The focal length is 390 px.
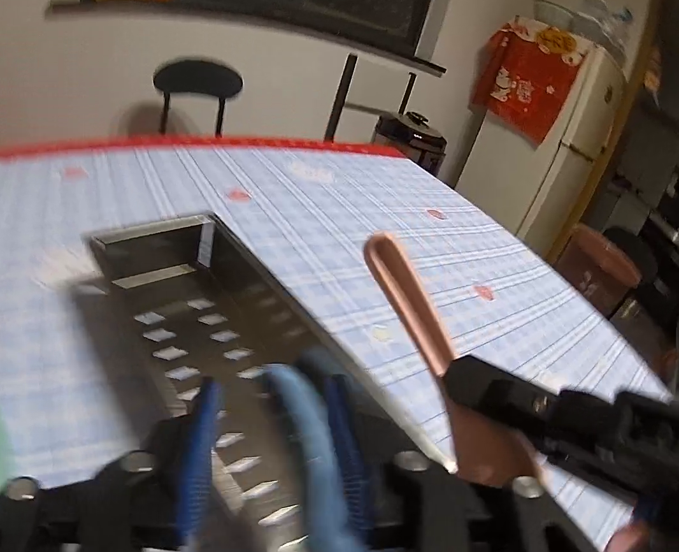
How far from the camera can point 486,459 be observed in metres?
0.13

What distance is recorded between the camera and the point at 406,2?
4.731 feet

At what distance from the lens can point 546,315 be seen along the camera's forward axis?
40.0 centimetres

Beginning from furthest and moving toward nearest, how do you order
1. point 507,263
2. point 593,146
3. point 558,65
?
1. point 593,146
2. point 558,65
3. point 507,263

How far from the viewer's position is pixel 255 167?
1.515 ft

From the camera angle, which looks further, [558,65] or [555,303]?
[558,65]

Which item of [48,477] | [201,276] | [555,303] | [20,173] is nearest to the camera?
[48,477]

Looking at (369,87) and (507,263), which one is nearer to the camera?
(507,263)

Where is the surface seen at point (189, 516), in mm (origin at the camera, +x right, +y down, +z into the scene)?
(-27, 47, 62)

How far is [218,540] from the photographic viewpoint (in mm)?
138

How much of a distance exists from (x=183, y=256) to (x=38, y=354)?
0.412 ft

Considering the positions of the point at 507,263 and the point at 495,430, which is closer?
the point at 495,430

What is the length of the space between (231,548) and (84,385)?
11.6 centimetres

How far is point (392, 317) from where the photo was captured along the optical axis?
0.31m

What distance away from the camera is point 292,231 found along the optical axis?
1.193 ft

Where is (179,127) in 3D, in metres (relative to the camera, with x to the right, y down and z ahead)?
(-0.486, -0.476, 1.099)

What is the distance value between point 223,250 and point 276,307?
0.208 feet

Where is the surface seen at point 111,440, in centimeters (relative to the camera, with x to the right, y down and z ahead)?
(-10.8, 8.0, 15.5)

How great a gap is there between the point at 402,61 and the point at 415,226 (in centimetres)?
132.2

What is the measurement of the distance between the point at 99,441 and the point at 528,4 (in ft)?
7.54

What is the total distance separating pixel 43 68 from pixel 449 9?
1596 mm

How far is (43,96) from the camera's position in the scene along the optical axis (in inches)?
31.46

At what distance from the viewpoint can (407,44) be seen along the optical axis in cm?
156.7
